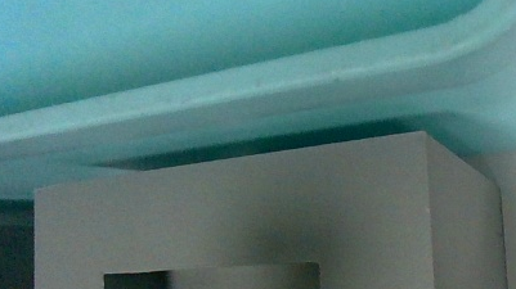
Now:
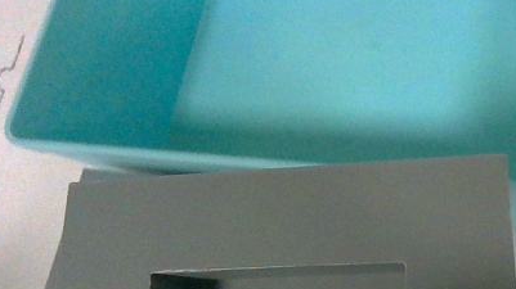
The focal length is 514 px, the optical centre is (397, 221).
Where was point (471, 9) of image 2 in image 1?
out of view
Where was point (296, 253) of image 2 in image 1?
moved
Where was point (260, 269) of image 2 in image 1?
moved
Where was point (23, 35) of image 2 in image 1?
out of view
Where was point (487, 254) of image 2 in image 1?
moved
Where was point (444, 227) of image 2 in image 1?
moved
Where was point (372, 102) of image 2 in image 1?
[163, 8]
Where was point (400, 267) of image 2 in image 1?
moved
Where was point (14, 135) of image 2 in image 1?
out of view
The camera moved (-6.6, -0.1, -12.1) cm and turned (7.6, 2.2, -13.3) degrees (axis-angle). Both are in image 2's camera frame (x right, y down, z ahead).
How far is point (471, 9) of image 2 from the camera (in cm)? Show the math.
Match in image 1: out of view, so can't triangulate
Depth by eye ≈ 33.1 cm
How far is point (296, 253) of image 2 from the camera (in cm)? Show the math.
Match in image 1: it moved, so can't triangulate
Depth by eye ≈ 9.7 cm
